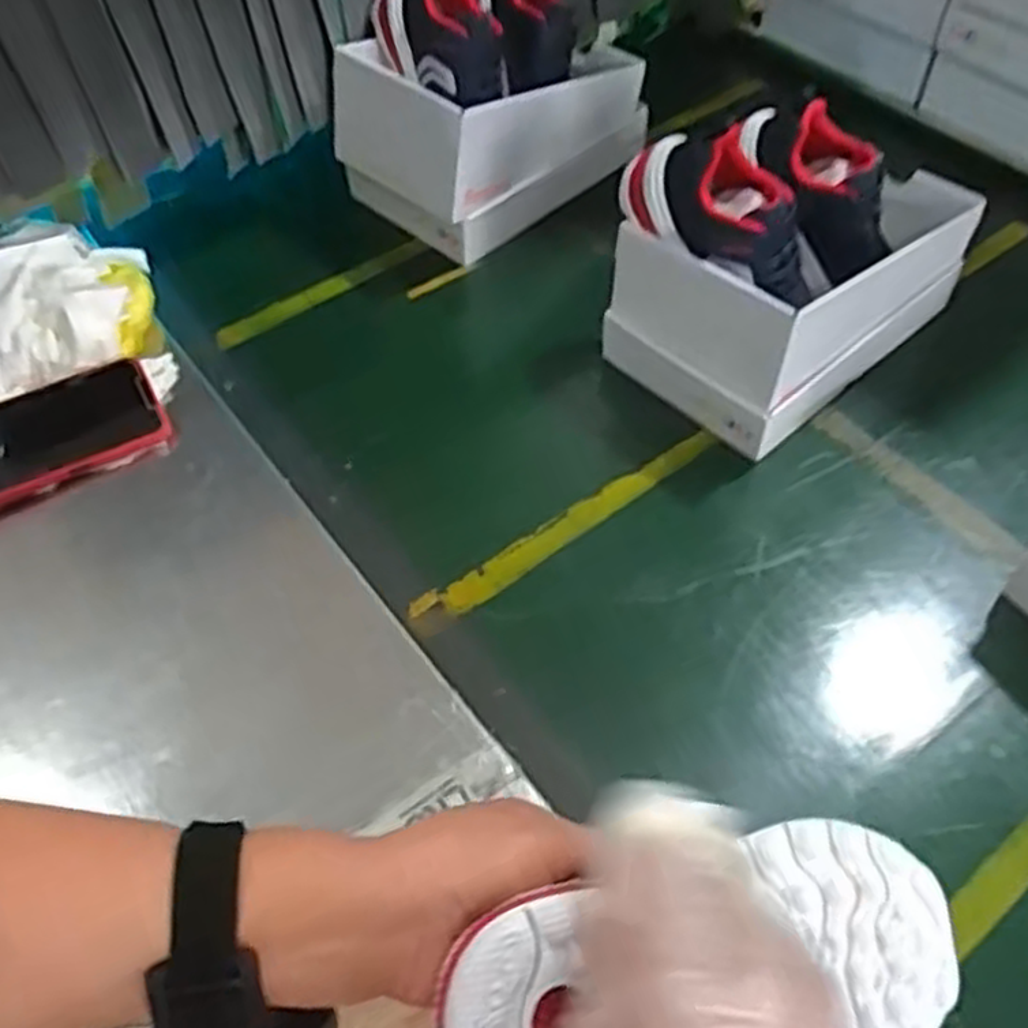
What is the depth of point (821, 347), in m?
0.71
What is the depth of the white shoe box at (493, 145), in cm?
91.5
